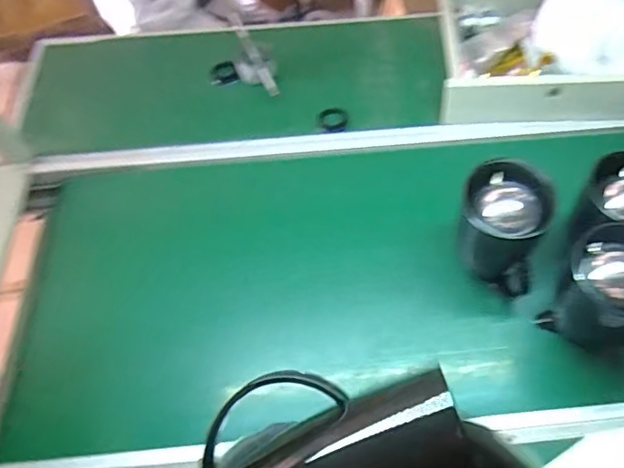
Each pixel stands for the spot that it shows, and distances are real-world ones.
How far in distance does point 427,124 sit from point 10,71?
4.923 ft

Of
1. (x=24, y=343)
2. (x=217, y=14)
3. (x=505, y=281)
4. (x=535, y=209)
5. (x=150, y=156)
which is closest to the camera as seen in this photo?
(x=535, y=209)

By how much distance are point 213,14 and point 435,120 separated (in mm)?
1810

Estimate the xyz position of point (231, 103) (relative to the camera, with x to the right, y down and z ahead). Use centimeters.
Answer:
(-15.6, -26.3, 112.4)

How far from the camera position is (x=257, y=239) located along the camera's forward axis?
3.440 ft

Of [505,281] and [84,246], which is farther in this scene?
[84,246]

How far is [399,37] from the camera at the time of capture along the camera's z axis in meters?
1.12

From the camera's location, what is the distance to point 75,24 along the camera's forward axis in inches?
99.81

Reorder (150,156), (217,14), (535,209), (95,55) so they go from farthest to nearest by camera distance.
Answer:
(217,14)
(95,55)
(150,156)
(535,209)

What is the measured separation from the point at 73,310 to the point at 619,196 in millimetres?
862

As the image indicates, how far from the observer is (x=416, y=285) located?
0.87 m

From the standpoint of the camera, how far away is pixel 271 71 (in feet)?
3.59

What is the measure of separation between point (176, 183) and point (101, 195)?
0.13 meters

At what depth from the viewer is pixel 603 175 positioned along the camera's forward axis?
727 millimetres

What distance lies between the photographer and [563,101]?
3.169 feet

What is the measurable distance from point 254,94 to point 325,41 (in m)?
0.19

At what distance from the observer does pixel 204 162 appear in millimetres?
1052

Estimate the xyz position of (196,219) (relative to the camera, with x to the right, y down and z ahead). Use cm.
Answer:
(-20.8, -2.5, 102.8)

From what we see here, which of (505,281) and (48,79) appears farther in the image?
(48,79)

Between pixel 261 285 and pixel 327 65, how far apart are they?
1.569ft

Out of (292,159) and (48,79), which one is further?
(48,79)

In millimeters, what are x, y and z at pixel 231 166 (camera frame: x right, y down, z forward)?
(-148, -128, 1056)

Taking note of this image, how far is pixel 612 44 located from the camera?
861mm
